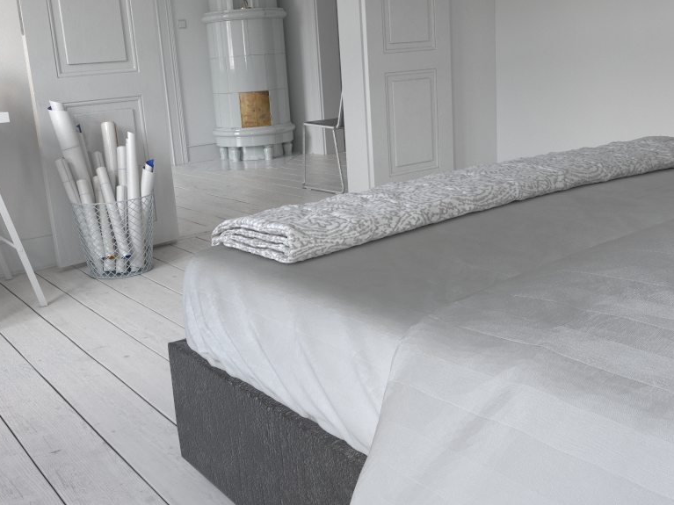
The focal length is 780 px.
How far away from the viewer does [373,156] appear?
4710 millimetres

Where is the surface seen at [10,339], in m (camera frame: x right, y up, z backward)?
(-1.16, -0.31, -2.73)

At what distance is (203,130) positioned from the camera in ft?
24.2

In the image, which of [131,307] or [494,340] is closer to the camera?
[494,340]

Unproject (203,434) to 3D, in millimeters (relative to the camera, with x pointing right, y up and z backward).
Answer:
(-279, -380, -1622)

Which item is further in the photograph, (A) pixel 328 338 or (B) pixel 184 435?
(B) pixel 184 435

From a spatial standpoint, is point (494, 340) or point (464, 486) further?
point (494, 340)

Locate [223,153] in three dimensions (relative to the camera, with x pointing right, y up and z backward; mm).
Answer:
(-1087, 951, -7427)

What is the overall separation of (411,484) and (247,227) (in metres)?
0.75

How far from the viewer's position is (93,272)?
3.56 metres

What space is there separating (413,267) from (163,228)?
9.34ft

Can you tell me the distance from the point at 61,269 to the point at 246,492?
2477 millimetres

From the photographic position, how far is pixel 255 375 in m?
1.35

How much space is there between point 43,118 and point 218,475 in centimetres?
238

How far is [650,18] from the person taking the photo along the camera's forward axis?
4.34 m

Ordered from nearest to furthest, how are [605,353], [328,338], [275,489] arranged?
[605,353] < [328,338] < [275,489]

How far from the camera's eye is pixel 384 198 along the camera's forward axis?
63.6 inches

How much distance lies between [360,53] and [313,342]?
3.67 m

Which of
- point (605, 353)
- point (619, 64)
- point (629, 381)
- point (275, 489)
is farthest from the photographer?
point (619, 64)

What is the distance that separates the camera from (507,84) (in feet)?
17.2

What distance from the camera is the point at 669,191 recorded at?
1.71m

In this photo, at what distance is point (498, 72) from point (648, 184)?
144 inches

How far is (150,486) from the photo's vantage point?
1.72m
